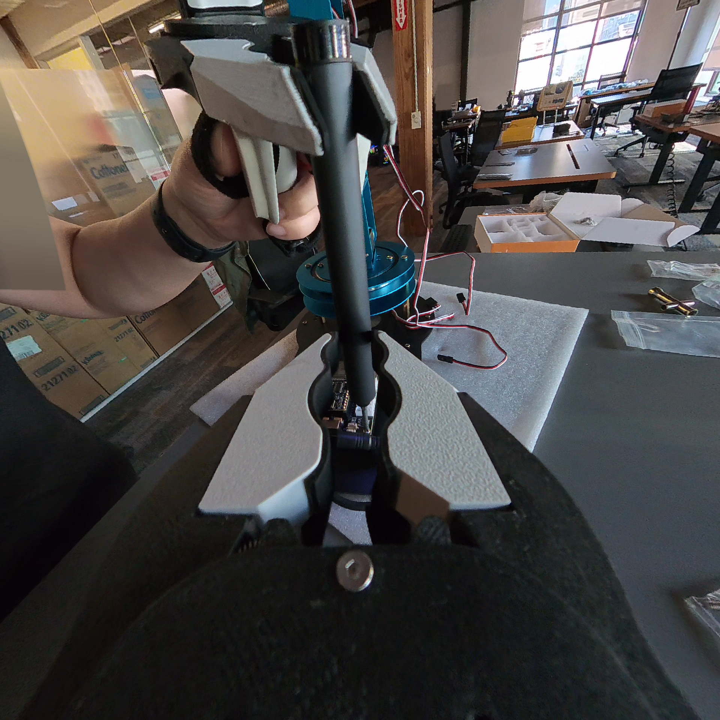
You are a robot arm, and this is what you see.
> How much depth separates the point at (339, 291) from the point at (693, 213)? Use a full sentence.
From the camera, the point at (693, 213) is more distant than the point at (339, 291) by 273 cm.
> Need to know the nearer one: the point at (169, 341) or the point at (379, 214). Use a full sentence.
Of the point at (169, 341) and the point at (379, 214), the shallower in depth is the point at (169, 341).
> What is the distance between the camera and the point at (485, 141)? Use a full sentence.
In camera coordinates, the point at (485, 141) has a depth of 369 cm.
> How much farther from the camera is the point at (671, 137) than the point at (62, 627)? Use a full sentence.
Seen from the camera, the point at (671, 137) lies further off than the point at (62, 627) by about 255 cm.
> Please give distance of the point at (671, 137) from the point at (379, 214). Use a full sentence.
The point at (379, 214) lies at a distance from the point at (671, 137) of about 305 cm.
